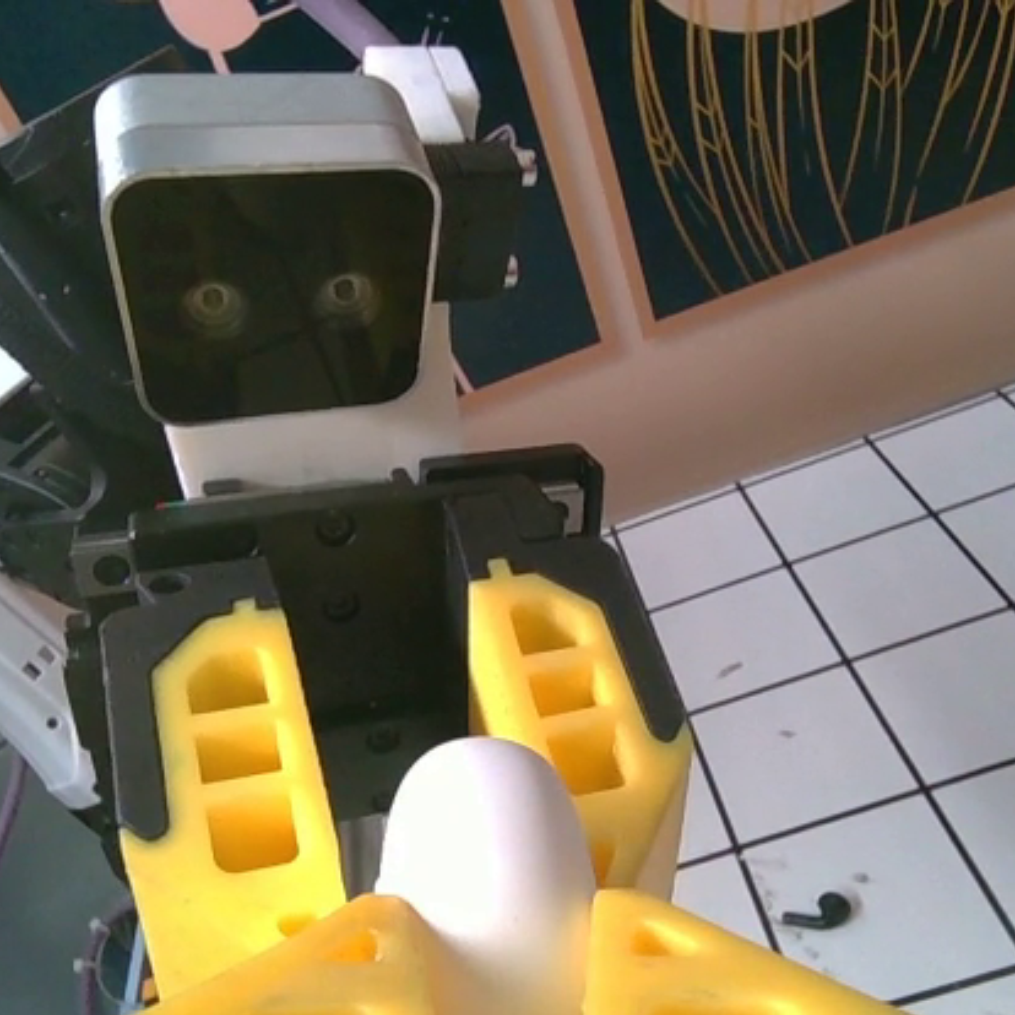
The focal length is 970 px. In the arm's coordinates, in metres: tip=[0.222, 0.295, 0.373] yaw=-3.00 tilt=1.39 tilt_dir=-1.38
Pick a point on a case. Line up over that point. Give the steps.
Case: pixel (484, 932)
Going straight down, the gripper lands at: (508, 956)
Error right in the picture ≈ 0.001 m
Error up in the picture ≈ -0.003 m
Picture right, in the arm's axes = (cos(yaw), sin(yaw)) = (cos(-3.00), sin(-3.00)) = (-0.990, -0.141)
Picture up, in the arm's axes = (-sin(yaw), cos(yaw)) = (0.141, -0.990)
Move = error right * picture right + error up * picture up = 0.001 * (-0.990, -0.141) + (-0.003) * (0.141, -0.990) = (-0.001, 0.003) m
Target = tip + move = (0.222, 0.295) + (-0.001, 0.003) = (0.221, 0.298) m
Distance to move = sqrt((-0.001)^2 + 0.003^2) = 0.003 m
Already lined up (within 0.02 m)? 0.003 < 0.02, so yes
